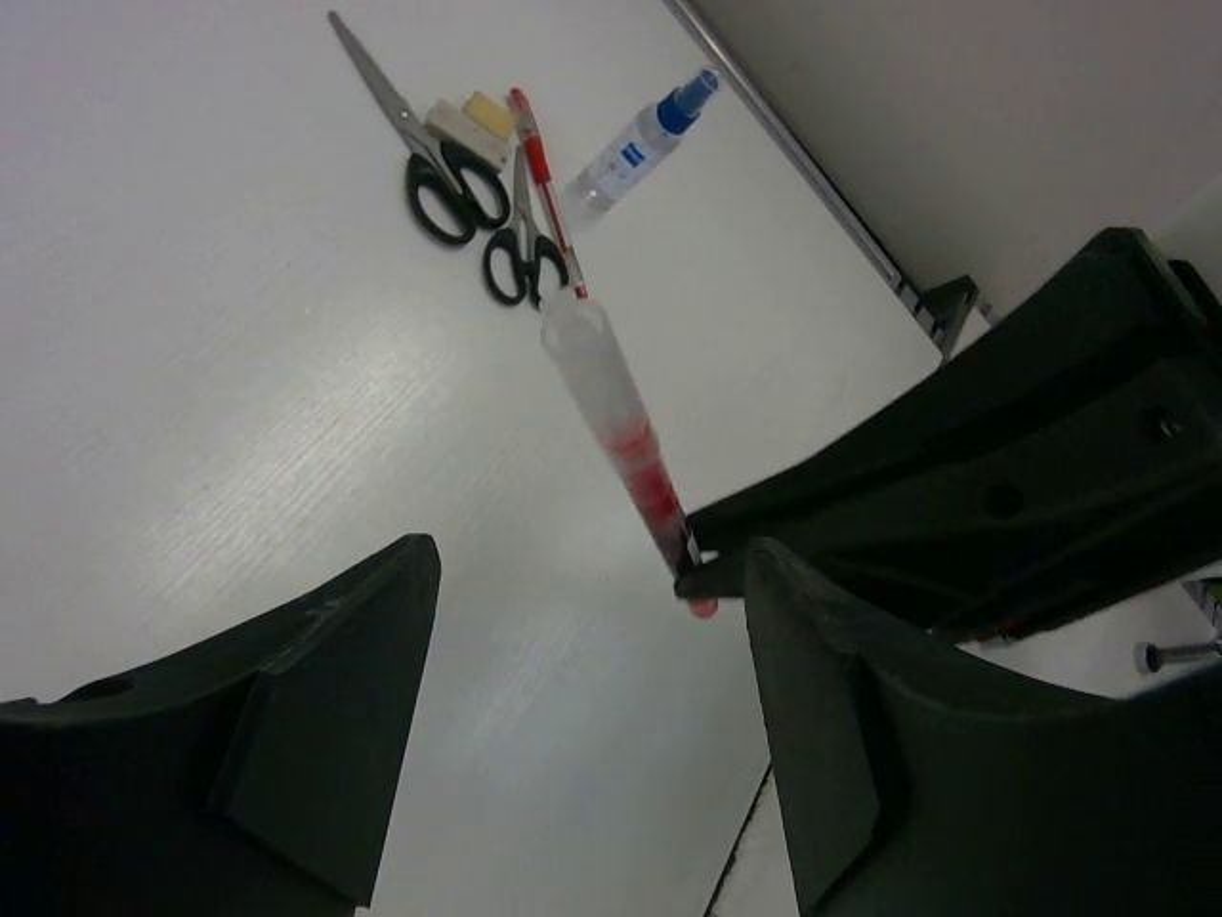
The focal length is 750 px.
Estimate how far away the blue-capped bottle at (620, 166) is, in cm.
49.4
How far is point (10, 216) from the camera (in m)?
0.336
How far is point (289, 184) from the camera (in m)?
0.407
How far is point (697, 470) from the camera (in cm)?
52.9
